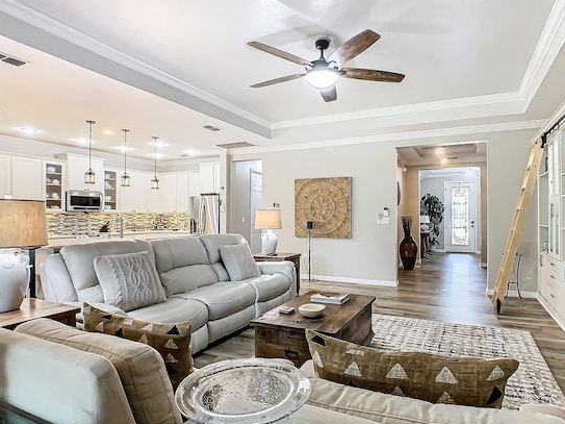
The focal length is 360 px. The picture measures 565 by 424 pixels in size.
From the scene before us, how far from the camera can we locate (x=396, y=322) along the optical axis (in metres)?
3.92

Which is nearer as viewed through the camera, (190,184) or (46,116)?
(46,116)

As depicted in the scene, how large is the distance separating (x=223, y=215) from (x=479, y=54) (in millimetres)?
5514

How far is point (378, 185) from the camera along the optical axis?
6202 millimetres

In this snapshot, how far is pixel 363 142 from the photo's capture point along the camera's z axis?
6302 mm

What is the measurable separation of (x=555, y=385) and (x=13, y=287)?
364 cm

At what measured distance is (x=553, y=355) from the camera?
2.96 meters

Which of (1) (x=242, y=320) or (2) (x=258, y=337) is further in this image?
(1) (x=242, y=320)

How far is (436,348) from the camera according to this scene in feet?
10.2

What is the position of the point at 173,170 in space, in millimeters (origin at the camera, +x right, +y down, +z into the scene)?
(-2736, -1042, 9205)

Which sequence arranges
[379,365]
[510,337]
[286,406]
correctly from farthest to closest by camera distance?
[510,337] → [379,365] → [286,406]

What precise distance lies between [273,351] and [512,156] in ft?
15.5

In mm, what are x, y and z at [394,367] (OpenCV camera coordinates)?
(316, 435, 978)

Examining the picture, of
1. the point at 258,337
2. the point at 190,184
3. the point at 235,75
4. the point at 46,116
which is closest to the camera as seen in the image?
the point at 258,337

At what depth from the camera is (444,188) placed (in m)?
11.9

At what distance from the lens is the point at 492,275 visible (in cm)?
528

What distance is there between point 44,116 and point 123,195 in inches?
134

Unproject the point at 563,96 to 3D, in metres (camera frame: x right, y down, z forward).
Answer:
(3.12, -1.28, 3.84)

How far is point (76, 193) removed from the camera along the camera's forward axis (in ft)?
23.8

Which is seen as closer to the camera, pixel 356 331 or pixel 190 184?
pixel 356 331

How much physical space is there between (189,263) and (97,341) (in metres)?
2.83

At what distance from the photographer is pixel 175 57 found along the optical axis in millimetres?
3794

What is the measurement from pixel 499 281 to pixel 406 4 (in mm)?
3407
